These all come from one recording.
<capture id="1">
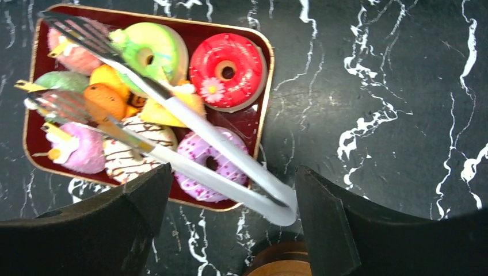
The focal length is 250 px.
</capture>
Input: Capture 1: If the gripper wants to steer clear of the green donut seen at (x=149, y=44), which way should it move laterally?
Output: right
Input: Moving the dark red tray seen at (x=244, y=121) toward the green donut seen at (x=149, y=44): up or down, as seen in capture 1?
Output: up
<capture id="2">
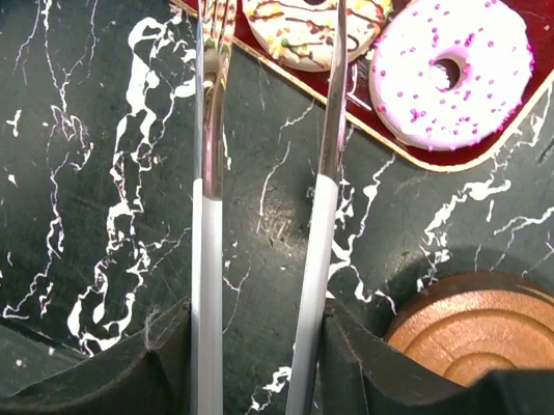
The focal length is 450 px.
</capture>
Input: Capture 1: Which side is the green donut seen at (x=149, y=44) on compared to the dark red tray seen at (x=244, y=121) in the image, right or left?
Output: left
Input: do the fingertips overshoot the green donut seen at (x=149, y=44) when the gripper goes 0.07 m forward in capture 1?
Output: no
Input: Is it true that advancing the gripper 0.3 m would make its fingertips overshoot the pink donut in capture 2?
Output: yes
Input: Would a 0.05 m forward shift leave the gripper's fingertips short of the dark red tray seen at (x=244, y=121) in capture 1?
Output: yes
